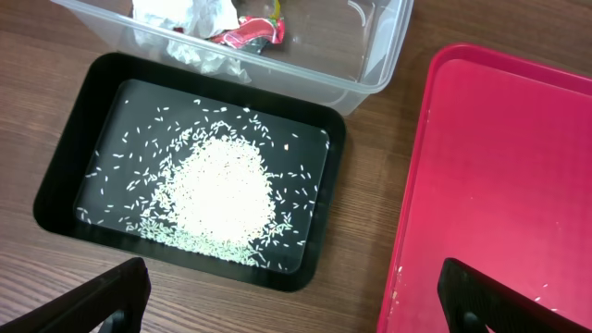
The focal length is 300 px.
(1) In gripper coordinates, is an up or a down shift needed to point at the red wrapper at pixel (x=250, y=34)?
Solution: Up.
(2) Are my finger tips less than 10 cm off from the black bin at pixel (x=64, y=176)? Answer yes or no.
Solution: No.
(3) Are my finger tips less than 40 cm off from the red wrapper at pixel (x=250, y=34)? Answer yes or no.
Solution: Yes.
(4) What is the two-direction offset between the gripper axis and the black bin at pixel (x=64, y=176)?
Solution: Left 23.8 cm; down 7.0 cm.
